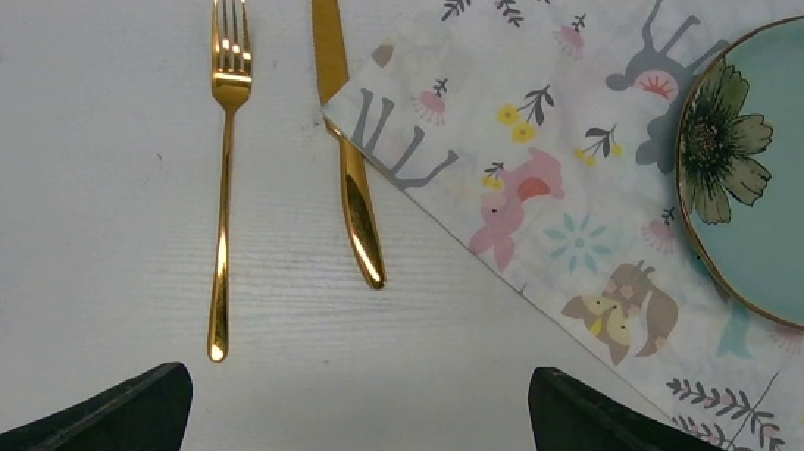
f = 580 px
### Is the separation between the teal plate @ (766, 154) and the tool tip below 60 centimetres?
Yep

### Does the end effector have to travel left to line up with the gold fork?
Yep

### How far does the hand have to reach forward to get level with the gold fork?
About 25.6 centimetres, forward only.

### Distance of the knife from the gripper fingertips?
Around 28.1 centimetres to the knife.

